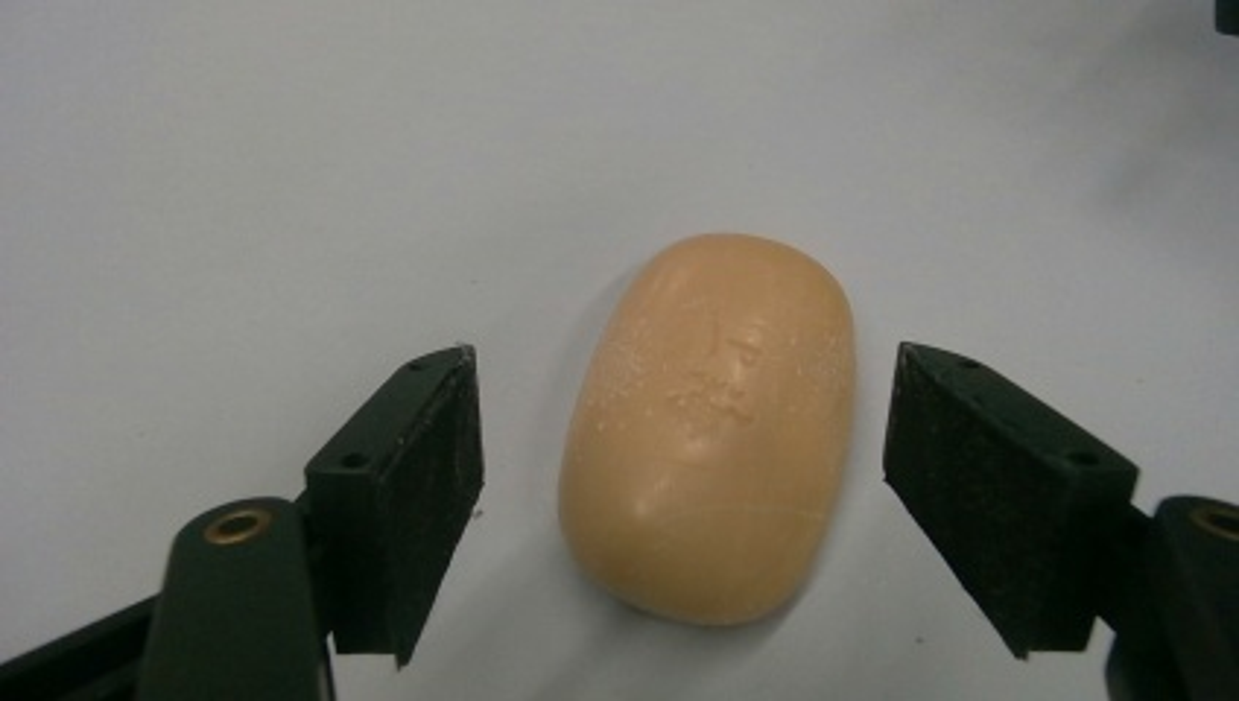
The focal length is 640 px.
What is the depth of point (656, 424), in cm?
12.8
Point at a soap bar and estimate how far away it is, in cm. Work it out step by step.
Location: (708, 424)
Opposite edges: (581, 394), (844, 460)
Size in the image = sqrt((844 - 581)**2 + (460 - 394)**2) = 271 px
Physical size ~ 5.7 cm
Distance from the camera = focal length * physical size / size in the image = 640 * 5.7 / 271 = 13.5 cm
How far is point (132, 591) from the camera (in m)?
0.138
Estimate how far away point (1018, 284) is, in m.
0.172
